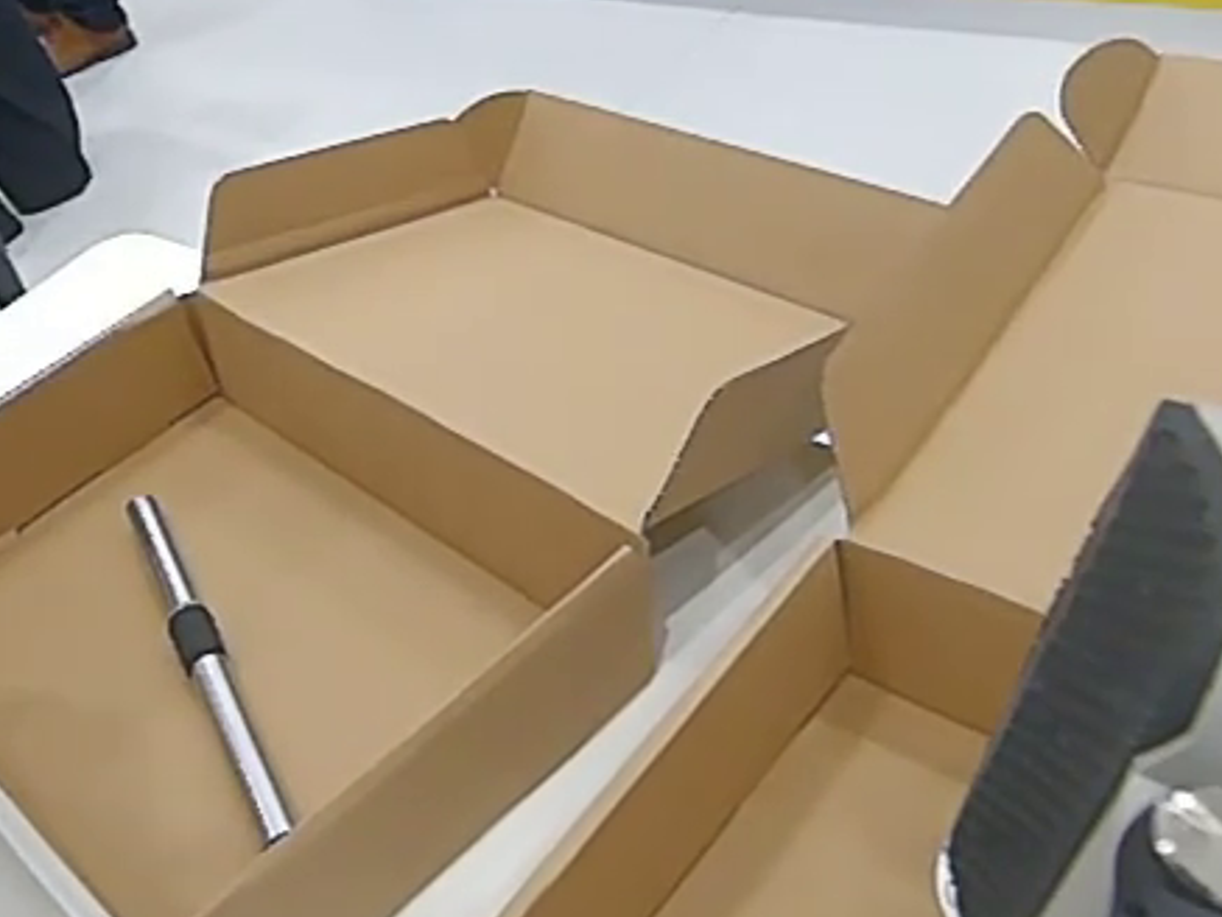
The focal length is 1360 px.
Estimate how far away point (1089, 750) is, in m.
0.090
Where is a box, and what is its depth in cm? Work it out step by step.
Position in the image: (432, 622)
Endpoints: (13, 801), (432, 422)
Size in the image = sqrt((432 - 13)^2 + (801 - 422)^2) = 565 px
Real size ≈ 21.6 cm
Distance from the camera = focal length * real size / size in the image = 1360 * 21.6 / 565 = 52.0 cm
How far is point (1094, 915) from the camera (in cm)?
7.6
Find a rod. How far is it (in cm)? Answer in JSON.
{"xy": [197, 633], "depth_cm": 54.4}
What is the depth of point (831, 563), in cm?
44.2
